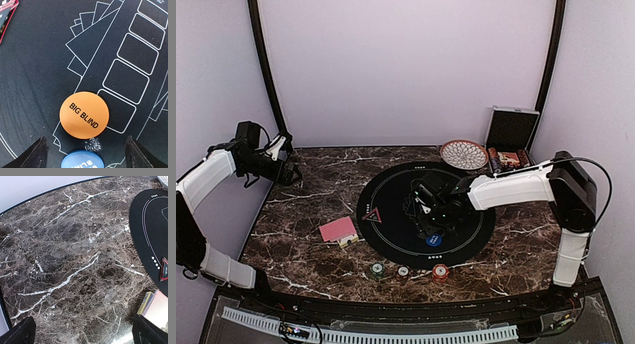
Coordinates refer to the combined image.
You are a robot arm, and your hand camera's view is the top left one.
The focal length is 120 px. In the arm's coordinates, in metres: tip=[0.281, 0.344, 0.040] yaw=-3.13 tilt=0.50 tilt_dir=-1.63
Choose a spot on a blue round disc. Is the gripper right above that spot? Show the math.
Blue round disc: pixel (82, 160)
Spot straight below the gripper: (85, 136)
Offset right in the picture ~ -0.003 m
Offset up in the picture ~ -0.030 m
Picture right, in the arm's axes = (cos(yaw), sin(yaw)) = (cos(-3.13), sin(-3.13)) = (-1.000, -0.012)
Picture up, in the arm's axes = (-sin(yaw), cos(yaw)) = (0.012, -1.000)
Move = offset right * picture right + offset up * picture up = -0.003 * (-1.000, -0.012) + (-0.030) * (0.012, -1.000) = (0.003, 0.030) m
New position = tip + move = (0.281, 0.344) + (0.003, 0.030) = (0.284, 0.374) m
Length of the move = sqrt(0.003**2 + 0.030**2) = 0.030 m
Lined up (within 0.02 m)? 0.030 >= 0.02, so no
